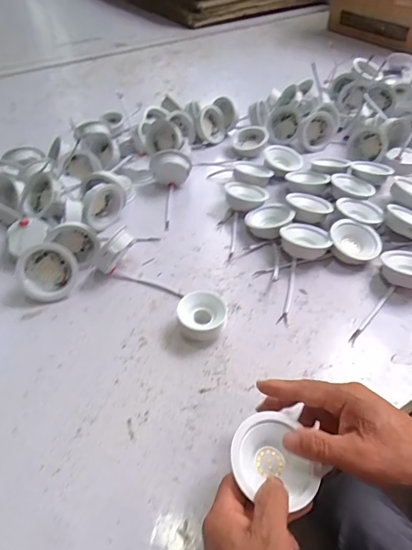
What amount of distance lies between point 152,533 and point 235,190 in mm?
491

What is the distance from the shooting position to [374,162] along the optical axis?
2.393 ft

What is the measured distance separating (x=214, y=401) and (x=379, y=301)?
254mm

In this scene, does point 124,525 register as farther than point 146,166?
No

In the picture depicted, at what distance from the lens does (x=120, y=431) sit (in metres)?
0.39

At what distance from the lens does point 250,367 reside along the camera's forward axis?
0.44 metres

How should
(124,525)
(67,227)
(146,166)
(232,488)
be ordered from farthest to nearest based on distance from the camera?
1. (146,166)
2. (67,227)
3. (124,525)
4. (232,488)

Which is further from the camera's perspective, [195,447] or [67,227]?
[67,227]

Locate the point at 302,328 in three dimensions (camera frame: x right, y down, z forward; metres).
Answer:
(0.117, 0.065, 0.479)

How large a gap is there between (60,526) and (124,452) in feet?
0.25

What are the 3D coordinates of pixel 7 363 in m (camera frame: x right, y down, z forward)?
(-0.226, 0.100, 0.447)

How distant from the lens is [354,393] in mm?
311

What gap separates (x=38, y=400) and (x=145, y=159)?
468mm

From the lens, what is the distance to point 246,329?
18.89 inches

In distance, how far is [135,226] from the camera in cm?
62.6

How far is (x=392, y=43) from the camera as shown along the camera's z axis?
1267mm

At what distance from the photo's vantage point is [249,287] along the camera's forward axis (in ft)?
1.74

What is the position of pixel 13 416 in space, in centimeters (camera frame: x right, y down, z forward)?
(-19.6, 14.5, 40.3)

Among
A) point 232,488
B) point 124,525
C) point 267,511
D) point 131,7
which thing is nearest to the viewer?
point 267,511

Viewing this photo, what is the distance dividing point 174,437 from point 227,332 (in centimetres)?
13.7

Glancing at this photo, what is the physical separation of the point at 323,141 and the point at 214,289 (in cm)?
46.6

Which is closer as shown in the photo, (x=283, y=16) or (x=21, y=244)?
(x=21, y=244)

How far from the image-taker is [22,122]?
920 millimetres
